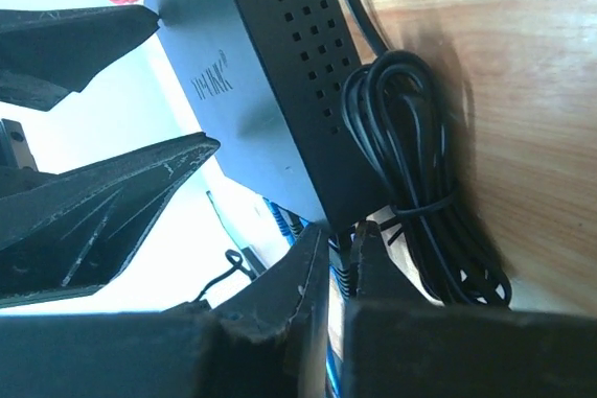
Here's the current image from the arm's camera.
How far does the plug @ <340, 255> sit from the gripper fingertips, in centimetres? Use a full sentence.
The plug @ <340, 255> sits 4.2 centimetres from the gripper's fingertips.
